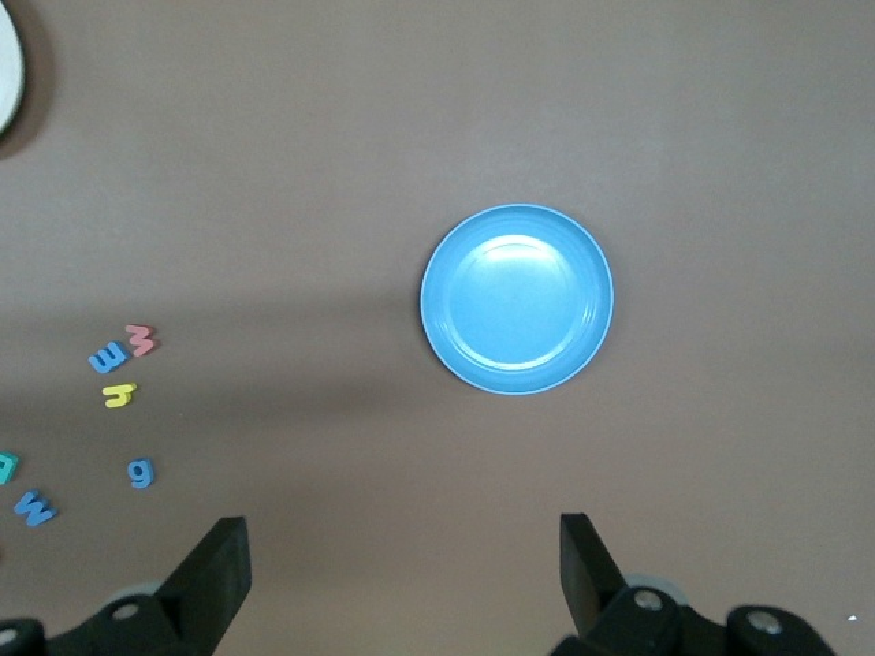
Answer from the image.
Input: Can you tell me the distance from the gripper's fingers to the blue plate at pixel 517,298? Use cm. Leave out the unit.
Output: 41.8
